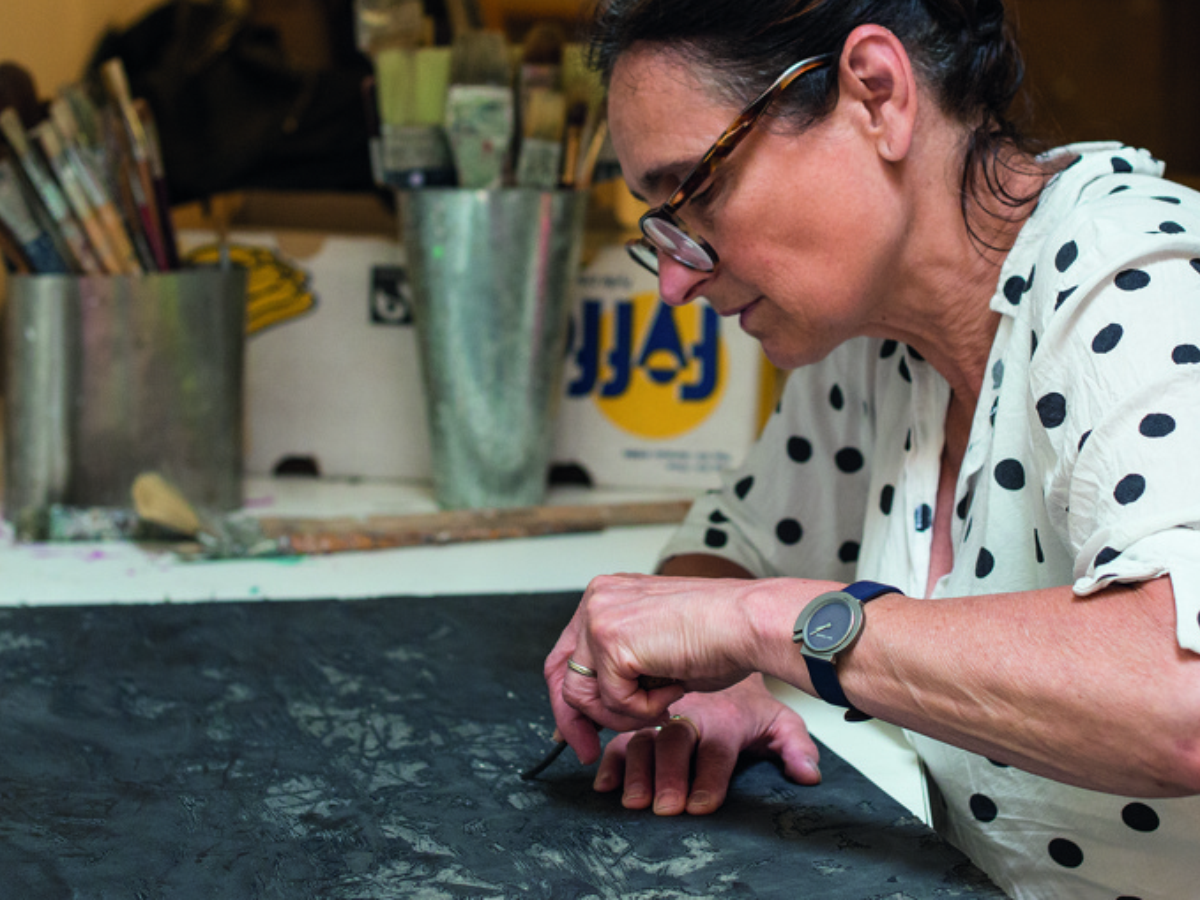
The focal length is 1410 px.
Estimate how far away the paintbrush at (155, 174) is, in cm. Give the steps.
Edges: (143, 100), (173, 269)
Physical size parallel to the image plane ≈ 16.9 cm
Size in pixels = √((173 - 143)² + (269 - 100)²) = 172 px
Distance from the camera = focal length × physical size / size in pixels = 1410 × 16.9 / 172 = 138.5 cm
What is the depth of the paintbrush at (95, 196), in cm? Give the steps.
Edges: (50, 105), (127, 273)
Physical size parallel to the image plane ≈ 17.3 cm
Size in pixels = √((127 - 50)² + (273 - 105)²) = 185 px
Distance from the camera = focal length × physical size / size in pixels = 1410 × 17.3 / 185 = 131.9 cm
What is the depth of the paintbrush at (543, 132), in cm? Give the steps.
Edges: (545, 88), (536, 187)
Physical size parallel to the image plane ≈ 9.7 cm
Size in pixels = √((545 - 536)² + (187 - 88)²) = 99 px
Distance from the camera = focal length × physical size / size in pixels = 1410 × 9.7 / 99 = 138.2 cm
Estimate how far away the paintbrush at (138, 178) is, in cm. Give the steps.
Edges: (112, 58), (159, 270)
Physical size parallel to the image plane ≈ 20.8 cm
Size in pixels = √((159 - 112)² + (270 - 58)²) = 217 px
Distance from the camera = focal length × physical size / size in pixels = 1410 × 20.8 / 217 = 135.2 cm
